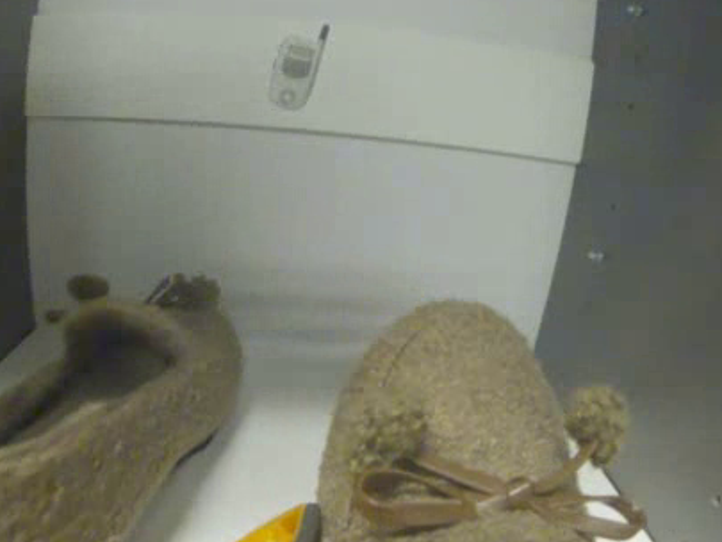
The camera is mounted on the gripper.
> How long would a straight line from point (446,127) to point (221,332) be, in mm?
My estimate is 180 mm.
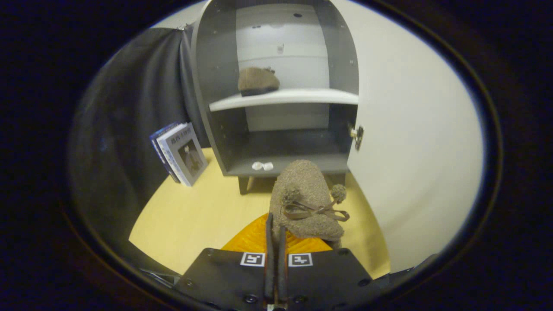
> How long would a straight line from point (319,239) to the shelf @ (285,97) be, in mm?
My estimate is 267 mm.
